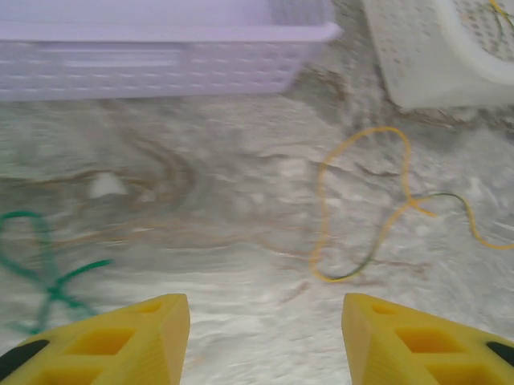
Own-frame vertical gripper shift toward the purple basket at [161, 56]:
Up
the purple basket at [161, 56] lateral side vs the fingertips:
Left
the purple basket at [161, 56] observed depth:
177 millimetres
